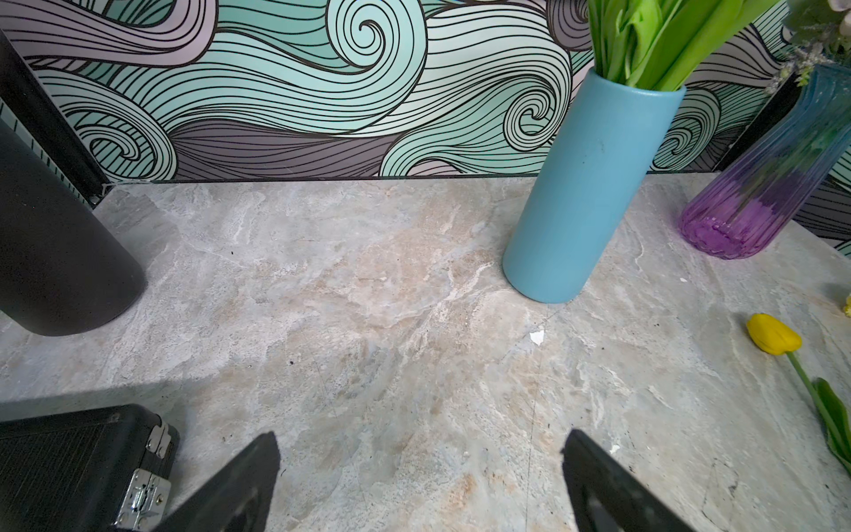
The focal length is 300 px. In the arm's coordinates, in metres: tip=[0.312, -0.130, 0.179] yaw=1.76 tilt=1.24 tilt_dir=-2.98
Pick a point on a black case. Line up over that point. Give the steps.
Black case: pixel (72, 457)
Where the gripper would land: (405, 519)
Offset right in the picture ≈ -0.205 m
Offset up in the picture ≈ 0.020 m
Picture right, in the arm's axes = (cos(yaw), sin(yaw)) = (cos(1.76), sin(1.76)) = (-0.188, 0.982)
Picture up, in the arm's axes = (-sin(yaw), cos(yaw)) = (-0.982, -0.188)
Move = offset right × picture right + offset up × picture up = -0.205 × (-0.188, 0.982) + 0.020 × (-0.982, -0.188) = (0.019, -0.205) m
New position = tip + move = (0.312, -0.130) + (0.019, -0.205) = (0.331, -0.335) m
Length of the move = √(0.019² + (-0.205)²) = 0.206 m
Lined up before the move (within 0.02 m)? 0.206 ≥ 0.02, so no
